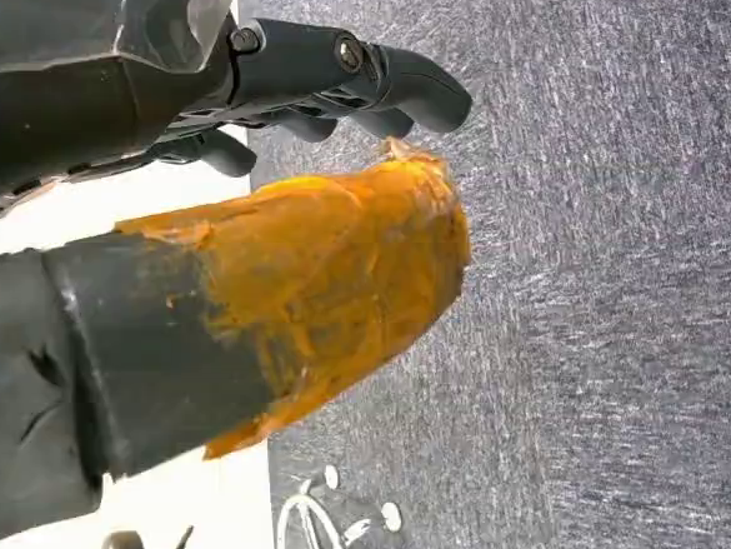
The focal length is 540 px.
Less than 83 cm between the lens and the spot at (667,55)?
Yes.
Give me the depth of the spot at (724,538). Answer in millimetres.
468 mm.
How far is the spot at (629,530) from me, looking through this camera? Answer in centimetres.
53.3 cm.
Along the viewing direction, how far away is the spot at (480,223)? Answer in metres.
0.666 m.
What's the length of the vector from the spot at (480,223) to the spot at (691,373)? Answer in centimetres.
27.4 cm.
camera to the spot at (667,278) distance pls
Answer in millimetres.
500 mm.
